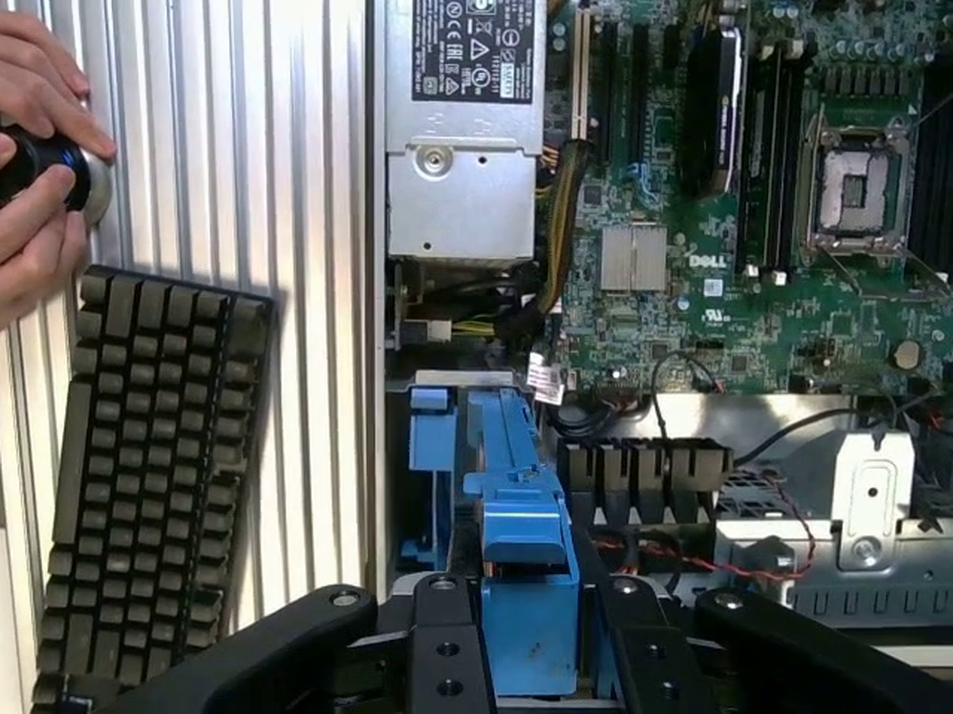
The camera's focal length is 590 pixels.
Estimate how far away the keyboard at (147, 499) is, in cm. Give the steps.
True size ≈ 12.0 cm
Edge pixels: (59, 489), (238, 511)
Apparent size = sqrt((238 - 59)^2 + (511 - 489)^2) = 180 px
Distance = focal length * true size / apparent size = 590 * 12.0 / 180 = 39.3 cm
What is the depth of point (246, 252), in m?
0.415
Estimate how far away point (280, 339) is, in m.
0.423
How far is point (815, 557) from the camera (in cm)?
35.0
